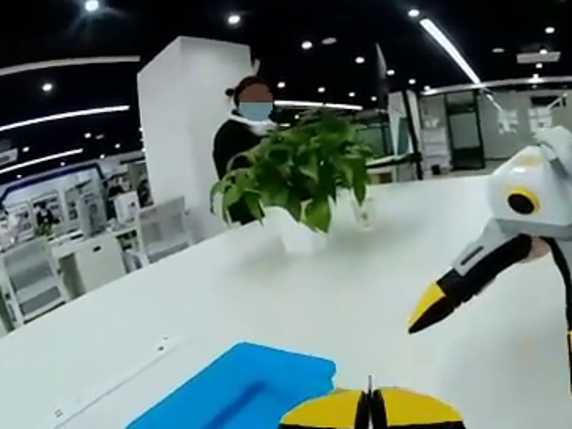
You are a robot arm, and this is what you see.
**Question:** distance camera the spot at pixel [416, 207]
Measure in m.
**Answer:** About 1.076 metres from the camera.

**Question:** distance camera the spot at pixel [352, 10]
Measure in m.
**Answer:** About 3.413 metres from the camera.

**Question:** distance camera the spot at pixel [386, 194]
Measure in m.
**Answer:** About 1.497 metres from the camera.

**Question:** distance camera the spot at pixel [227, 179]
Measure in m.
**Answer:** About 0.860 metres from the camera.

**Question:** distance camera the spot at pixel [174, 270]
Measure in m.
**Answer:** About 0.920 metres from the camera.

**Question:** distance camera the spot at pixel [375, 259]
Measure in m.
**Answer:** About 0.647 metres from the camera.

